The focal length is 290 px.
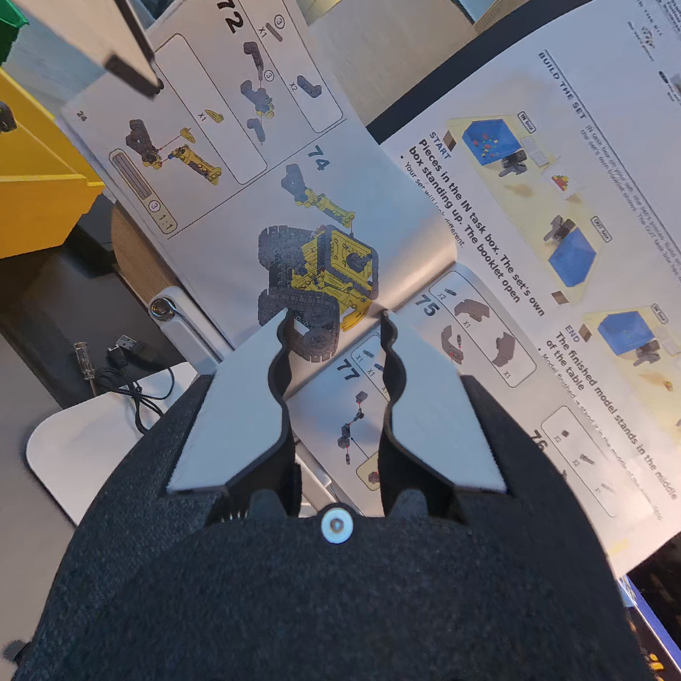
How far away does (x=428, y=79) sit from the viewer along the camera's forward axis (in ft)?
0.515

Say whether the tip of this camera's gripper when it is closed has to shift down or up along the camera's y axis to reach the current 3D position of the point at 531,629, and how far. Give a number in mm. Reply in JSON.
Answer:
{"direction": "down", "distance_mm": 55}

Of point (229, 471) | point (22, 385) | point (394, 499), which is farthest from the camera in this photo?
point (22, 385)

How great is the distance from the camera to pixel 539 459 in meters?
0.067

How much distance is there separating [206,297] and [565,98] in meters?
0.231

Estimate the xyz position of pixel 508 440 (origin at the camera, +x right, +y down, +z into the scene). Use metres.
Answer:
(0.042, 0.025, 0.072)

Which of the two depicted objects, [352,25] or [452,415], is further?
[352,25]

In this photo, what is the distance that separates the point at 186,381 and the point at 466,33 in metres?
0.351

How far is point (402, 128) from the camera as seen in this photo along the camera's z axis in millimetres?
156

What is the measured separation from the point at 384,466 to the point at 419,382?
0.090 feet

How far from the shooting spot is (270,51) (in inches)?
5.57

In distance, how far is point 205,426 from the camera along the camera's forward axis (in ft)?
0.245

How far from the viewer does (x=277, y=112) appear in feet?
0.478

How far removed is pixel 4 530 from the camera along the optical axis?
169 millimetres

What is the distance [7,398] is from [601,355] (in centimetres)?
38.6

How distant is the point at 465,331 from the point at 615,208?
11.4cm

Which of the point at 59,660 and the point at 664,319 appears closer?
the point at 59,660

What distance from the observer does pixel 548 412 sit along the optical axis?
156 mm

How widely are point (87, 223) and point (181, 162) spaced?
0.804 ft

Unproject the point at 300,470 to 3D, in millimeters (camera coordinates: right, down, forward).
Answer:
(-20, 65, 142)

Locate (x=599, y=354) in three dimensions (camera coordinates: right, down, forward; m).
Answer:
(0.146, 0.008, 0.161)

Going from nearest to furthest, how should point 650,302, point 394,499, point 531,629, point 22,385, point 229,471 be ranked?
point 531,629, point 229,471, point 394,499, point 650,302, point 22,385

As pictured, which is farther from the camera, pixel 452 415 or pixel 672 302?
pixel 672 302

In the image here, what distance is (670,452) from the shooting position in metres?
0.162

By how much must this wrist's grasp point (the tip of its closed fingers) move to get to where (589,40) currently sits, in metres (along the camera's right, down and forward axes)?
(0.150, -0.167, 0.020)

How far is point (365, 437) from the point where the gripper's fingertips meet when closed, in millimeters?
67

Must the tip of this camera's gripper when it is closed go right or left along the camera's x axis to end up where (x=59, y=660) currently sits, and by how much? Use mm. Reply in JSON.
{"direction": "left", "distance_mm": 40}
